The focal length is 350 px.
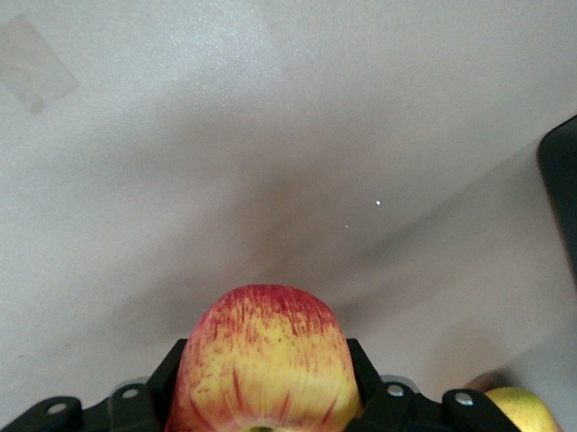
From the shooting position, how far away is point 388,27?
15.4 cm

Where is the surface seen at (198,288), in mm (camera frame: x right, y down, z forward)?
(-45, 36, 177)

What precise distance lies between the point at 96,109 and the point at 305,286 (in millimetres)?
127

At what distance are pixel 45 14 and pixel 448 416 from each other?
0.634 feet

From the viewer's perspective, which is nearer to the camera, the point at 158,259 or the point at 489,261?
the point at 158,259

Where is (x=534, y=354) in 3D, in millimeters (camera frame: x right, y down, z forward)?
(163, 92, 228)

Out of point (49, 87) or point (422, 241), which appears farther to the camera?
point (422, 241)

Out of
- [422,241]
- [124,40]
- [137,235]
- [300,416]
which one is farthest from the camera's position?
[422,241]

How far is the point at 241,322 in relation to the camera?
12.8cm

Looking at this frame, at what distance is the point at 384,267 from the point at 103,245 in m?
0.142

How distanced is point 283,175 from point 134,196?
0.068 metres

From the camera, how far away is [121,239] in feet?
0.538

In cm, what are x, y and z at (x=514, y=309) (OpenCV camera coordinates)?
(14.0, 5.8, 21.4)

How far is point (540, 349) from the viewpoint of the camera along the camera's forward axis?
22.8 cm

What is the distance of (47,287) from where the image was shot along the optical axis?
165mm

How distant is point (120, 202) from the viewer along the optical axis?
15.9cm

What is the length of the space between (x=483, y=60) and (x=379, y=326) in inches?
5.82

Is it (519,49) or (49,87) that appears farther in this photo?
(519,49)

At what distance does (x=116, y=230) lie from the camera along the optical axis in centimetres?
16.2

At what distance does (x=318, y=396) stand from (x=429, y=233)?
112 millimetres

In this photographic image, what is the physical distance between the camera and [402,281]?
19.5cm

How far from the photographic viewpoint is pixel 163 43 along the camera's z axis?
0.143 meters

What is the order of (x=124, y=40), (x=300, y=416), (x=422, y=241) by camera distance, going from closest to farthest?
(x=300, y=416) → (x=124, y=40) → (x=422, y=241)
